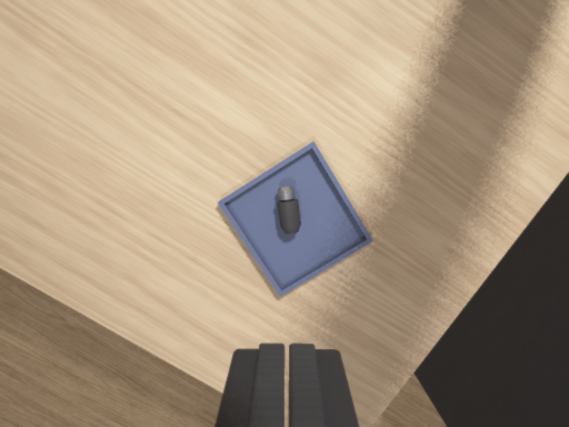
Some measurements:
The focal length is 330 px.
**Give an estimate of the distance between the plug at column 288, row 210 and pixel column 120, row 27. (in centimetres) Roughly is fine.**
23

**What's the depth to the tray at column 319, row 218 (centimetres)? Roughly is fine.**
33

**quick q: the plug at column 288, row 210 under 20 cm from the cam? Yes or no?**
no

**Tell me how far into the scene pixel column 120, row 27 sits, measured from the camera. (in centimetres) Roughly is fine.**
31

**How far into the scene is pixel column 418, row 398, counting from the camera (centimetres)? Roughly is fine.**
115

